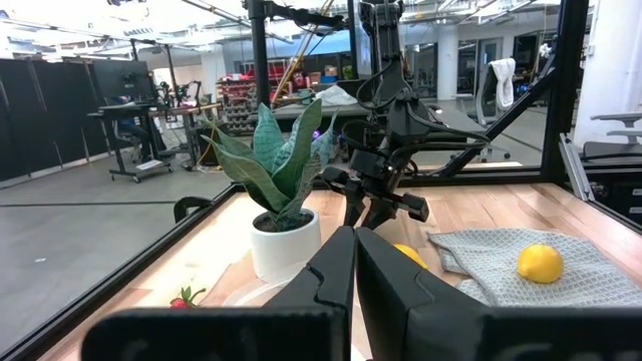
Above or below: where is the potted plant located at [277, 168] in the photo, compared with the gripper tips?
In the photo, the potted plant located at [277, 168] is above the gripper tips.
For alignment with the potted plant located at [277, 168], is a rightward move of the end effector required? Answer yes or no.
No
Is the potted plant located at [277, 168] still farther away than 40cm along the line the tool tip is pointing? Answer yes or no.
No
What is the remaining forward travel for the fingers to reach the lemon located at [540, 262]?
Close to 20.7cm.
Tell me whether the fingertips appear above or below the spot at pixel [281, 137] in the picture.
The fingertips appear below the spot at pixel [281, 137] in the picture.
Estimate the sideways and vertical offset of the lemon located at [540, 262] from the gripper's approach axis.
The alignment correction needed for the lemon located at [540, 262] in the tool frame is 22.7cm right and 14.6cm down.
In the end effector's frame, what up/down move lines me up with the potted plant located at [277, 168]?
The TCP, moving up or down in the gripper's own frame to center on the potted plant located at [277, 168], needs to go 6.3cm down.
